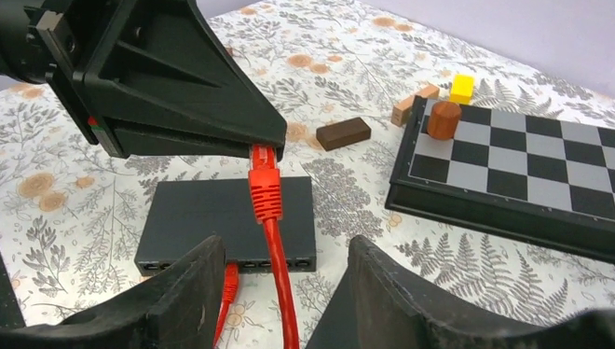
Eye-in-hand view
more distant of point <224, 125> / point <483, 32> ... point <483, 32>
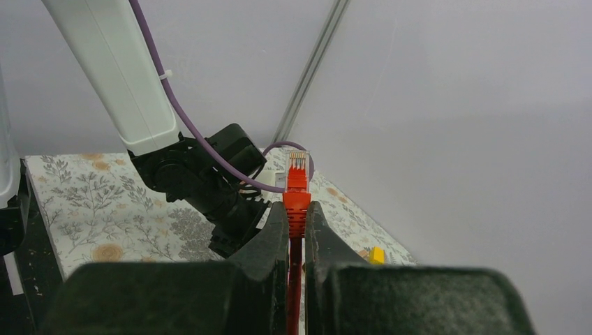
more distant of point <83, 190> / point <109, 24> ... point <83, 190>
